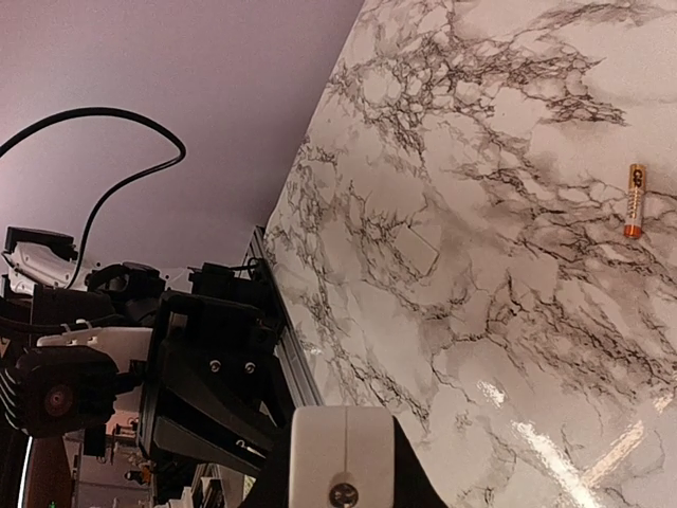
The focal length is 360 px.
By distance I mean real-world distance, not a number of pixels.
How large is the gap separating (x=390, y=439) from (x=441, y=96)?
13.74 inches

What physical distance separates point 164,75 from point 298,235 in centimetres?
39.9

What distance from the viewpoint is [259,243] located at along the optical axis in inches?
29.57

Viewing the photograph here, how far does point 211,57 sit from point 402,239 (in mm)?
519

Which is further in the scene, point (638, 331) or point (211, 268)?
point (211, 268)

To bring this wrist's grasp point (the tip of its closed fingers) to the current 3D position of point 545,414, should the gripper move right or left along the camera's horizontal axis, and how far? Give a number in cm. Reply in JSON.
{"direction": "right", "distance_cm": 13.2}

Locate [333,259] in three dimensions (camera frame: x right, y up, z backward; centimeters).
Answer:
(0.4, -1.0, -46.3)

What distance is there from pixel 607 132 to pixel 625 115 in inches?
0.70

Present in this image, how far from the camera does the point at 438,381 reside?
0.888 ft

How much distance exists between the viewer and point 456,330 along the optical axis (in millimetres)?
268

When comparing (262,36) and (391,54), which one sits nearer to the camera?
(391,54)

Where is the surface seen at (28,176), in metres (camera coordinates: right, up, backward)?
(-0.624, 0.155, -0.562)

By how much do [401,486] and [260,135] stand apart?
2.334ft

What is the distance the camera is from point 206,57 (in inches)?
23.29

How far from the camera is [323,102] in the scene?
0.618 m

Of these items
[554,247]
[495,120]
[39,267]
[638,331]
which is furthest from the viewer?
[39,267]

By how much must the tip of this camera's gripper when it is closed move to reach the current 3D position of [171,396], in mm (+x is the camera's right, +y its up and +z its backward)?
(-82, -21, -68)

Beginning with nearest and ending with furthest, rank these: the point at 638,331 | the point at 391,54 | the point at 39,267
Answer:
1. the point at 638,331
2. the point at 39,267
3. the point at 391,54

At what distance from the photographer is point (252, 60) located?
0.621m

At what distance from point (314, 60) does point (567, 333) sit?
0.656 metres

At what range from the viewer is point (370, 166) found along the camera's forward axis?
433mm

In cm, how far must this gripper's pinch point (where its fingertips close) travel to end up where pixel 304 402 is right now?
38.8

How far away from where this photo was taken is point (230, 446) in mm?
142

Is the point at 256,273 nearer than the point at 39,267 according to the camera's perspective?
No

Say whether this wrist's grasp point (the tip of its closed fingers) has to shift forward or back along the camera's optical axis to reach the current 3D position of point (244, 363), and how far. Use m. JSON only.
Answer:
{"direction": "forward", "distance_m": 0.087}

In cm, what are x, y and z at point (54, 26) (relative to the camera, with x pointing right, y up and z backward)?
(-51.4, 41.8, -45.2)

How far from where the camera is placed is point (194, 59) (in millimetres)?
586
